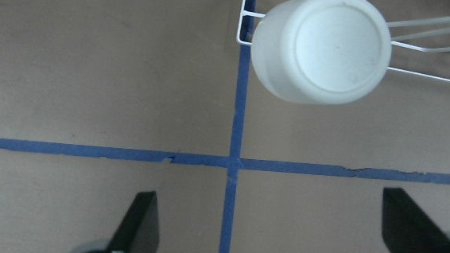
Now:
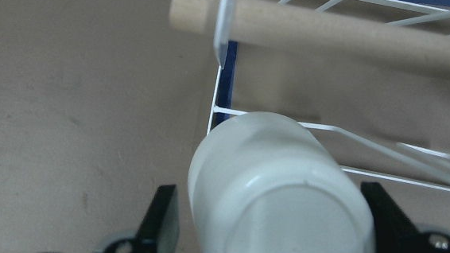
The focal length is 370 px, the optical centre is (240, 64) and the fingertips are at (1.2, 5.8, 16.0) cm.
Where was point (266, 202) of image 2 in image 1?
[317, 18]
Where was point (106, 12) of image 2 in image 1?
out of view
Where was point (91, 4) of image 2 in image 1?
out of view
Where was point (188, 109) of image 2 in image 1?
[221, 14]
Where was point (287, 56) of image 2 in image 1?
out of view
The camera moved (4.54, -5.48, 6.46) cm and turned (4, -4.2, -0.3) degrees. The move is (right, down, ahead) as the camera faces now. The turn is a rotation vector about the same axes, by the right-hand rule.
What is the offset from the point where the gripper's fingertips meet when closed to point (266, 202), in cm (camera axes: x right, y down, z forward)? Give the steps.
Match in image 1: (317, 18)
Lens distortion: small
Corrected for the turn = (317, 18) rotated by (-4, 4.2, 0.3) degrees = (345, 44)
Parallax in y = 44 − 202 = -158 px
Pixels from centre = 44 − 64 = -20 px
Depth = (focal length × move down − pixels from centre × move ahead) / parallax = (370 × (-5.48) − (-20) × 6.46) / (-158) = (-2027.6 − (-129.2)) / (-158) = -1898.4 / (-158) = 12.0 cm
Right of the camera = (x − centre x) × depth / focal length = (266 − 240) × 12.0 / 370 = 0.8 cm
Down from the camera = (y − centre y) × depth / focal length = (202 − 64) × 12.0 / 370 = 4.5 cm
Offset = (right, down, depth) − fingertips = (0.8, 4.5, 12.0) − (1.2, 5.8, 16.0) = (-0.4, -1.3, -4.0) cm
Is that point where the fingertips would close? maybe
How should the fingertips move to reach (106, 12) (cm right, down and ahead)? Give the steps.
Match in image 1: out of view, so can't triangulate
Estimated depth ≈ 27.9 cm
Right of the camera = (x − centre x) × depth / focal length = (106 − 240) × 27.9 / 370 = -10.1 cm
Down from the camera = (y − centre y) × depth / focal length = (12 − 64) × 27.9 / 370 = -3.9 cm
Offset = (right, down, depth) − fingertips = (-10.1, -3.9, 27.9) − (1.2, 5.8, 16.0) = (-11.3, -9.7, 11.9) cm
Is that point where the fingertips would close? no
